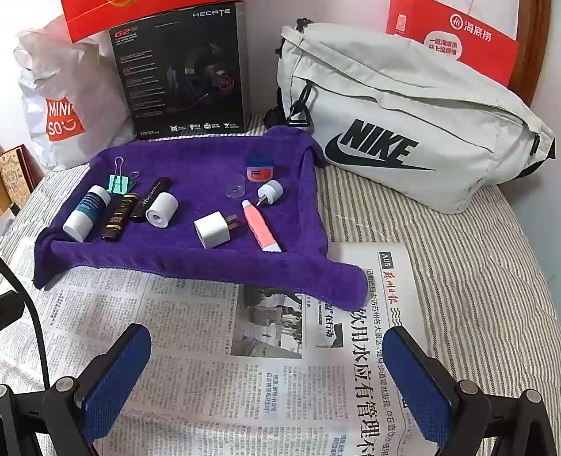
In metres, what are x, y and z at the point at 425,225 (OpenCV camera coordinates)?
(0.186, -0.006, 0.315)

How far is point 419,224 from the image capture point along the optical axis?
315 millimetres

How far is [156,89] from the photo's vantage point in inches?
15.12

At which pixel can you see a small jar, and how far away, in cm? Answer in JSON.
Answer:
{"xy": [259, 168], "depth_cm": 33.6}

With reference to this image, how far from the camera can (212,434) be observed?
0.155 metres

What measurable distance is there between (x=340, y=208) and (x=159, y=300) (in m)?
0.233

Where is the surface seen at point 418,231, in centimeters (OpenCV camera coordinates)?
(17.1, 0.2, 30.8)

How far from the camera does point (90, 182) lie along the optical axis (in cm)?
33.5

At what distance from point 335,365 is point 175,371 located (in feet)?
0.446

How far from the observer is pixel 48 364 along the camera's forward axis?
177 mm

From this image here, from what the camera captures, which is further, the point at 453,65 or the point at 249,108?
the point at 249,108

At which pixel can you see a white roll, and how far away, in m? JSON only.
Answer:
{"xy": [162, 209], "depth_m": 0.286}

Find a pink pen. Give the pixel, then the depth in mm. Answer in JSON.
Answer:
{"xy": [259, 227], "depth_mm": 286}

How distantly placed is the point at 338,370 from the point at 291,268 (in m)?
0.097

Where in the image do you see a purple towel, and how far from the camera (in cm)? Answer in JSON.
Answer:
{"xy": [189, 262], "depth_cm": 24.0}

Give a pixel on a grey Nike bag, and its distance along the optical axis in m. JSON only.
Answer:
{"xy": [403, 124], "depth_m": 0.283}

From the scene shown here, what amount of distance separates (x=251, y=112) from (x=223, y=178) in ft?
0.764

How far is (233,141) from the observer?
1.224ft

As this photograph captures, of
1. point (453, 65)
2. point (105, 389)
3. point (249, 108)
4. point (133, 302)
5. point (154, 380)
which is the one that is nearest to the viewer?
point (105, 389)

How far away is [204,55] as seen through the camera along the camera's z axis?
0.346m

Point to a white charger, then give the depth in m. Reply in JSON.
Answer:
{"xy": [212, 228], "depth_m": 0.265}

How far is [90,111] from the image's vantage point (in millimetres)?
343
